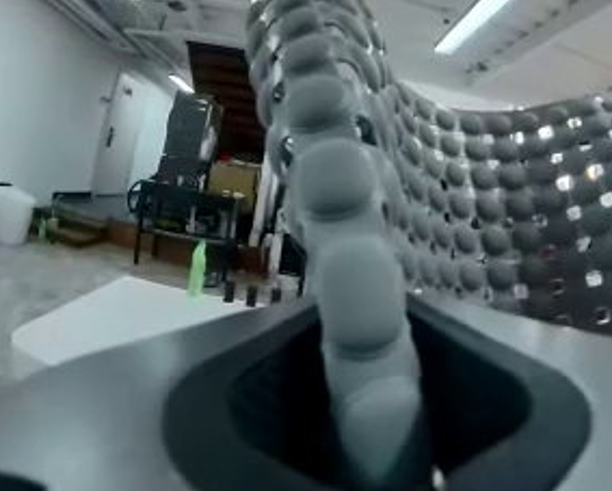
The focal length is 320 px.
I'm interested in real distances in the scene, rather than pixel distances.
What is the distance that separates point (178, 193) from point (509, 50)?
3667 millimetres

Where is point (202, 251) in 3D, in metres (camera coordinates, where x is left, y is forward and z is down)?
(0.435, 1.424, 0.037)

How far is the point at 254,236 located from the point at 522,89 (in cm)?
388.8

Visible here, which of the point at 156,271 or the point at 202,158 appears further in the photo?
the point at 202,158

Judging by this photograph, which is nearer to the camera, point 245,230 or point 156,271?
point 156,271

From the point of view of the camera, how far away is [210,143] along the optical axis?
3901 mm

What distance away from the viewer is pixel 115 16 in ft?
10.257

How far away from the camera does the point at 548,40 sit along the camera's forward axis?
1.875 meters

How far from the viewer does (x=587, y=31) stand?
176.6cm

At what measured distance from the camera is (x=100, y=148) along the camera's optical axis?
14.544ft

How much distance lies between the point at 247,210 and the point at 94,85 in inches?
109.55

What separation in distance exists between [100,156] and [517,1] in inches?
217.61

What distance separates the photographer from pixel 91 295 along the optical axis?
121.4cm

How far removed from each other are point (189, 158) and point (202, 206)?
740 mm

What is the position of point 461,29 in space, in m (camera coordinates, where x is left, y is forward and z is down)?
(-1.197, 1.949, -1.641)

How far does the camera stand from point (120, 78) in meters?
4.237

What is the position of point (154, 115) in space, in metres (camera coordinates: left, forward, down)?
(2.703, 5.255, -2.068)

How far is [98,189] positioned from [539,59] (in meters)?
6.163

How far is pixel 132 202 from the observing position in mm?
4518

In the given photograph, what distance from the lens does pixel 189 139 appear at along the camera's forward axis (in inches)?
144.40
